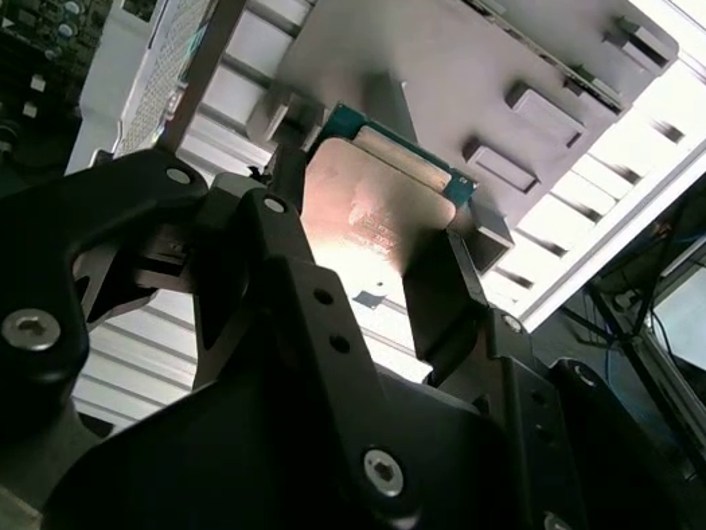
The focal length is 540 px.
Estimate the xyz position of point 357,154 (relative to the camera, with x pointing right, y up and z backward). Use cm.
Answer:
(0.1, 2.8, -13.4)

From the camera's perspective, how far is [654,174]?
411 millimetres

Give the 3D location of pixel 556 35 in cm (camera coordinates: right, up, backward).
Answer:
(13.0, 14.8, -34.3)

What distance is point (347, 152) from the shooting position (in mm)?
134

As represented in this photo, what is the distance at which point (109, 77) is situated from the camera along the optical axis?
190 millimetres

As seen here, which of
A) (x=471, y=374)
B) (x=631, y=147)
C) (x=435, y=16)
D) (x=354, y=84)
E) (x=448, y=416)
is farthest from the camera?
(x=631, y=147)

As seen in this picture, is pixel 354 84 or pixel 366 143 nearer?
pixel 366 143

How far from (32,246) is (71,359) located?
0.021 metres

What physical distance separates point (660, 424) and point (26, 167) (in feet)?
6.930

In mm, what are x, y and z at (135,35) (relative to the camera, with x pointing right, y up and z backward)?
(-77, 81, -182)

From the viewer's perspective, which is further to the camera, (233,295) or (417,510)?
(233,295)

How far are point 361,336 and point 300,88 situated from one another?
307 millimetres

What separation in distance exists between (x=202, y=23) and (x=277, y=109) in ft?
0.216

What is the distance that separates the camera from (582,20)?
33.8 centimetres

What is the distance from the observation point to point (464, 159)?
392 mm

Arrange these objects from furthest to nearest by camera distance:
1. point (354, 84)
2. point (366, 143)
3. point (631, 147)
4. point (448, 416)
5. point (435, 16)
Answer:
1. point (631, 147)
2. point (354, 84)
3. point (435, 16)
4. point (366, 143)
5. point (448, 416)

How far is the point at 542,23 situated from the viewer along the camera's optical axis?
0.338 m

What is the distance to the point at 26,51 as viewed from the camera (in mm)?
321

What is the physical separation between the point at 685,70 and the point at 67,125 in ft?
1.383

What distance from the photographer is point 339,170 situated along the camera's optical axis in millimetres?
137

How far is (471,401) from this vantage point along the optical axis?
0.340 feet

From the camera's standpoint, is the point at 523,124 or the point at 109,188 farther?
the point at 523,124

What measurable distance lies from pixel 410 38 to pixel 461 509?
0.324m
